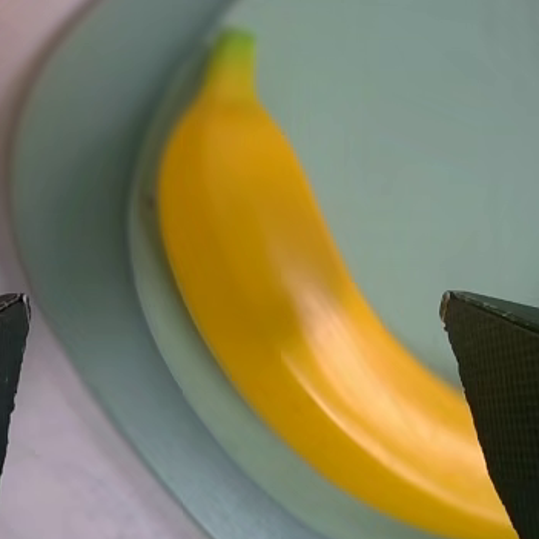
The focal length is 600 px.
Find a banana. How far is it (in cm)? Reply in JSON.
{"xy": [286, 323], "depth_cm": 12.6}
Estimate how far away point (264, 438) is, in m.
0.147
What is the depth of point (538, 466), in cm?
7.5
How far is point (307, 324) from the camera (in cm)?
12.7
